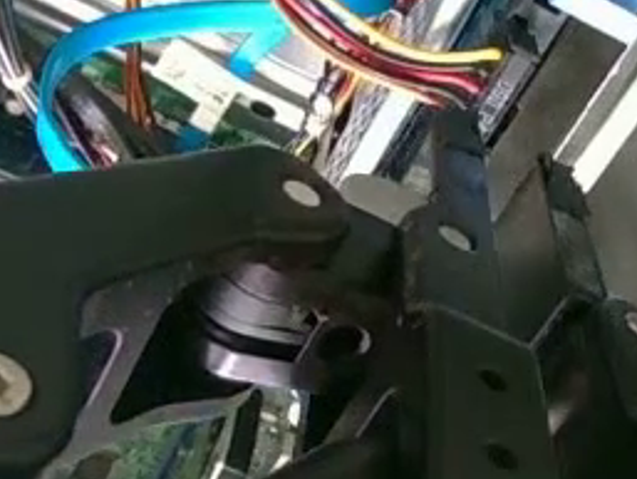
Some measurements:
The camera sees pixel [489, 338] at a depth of 3.8 inches.
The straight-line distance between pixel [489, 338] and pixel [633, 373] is 1.0 inches.
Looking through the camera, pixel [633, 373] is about 4.4 inches away.
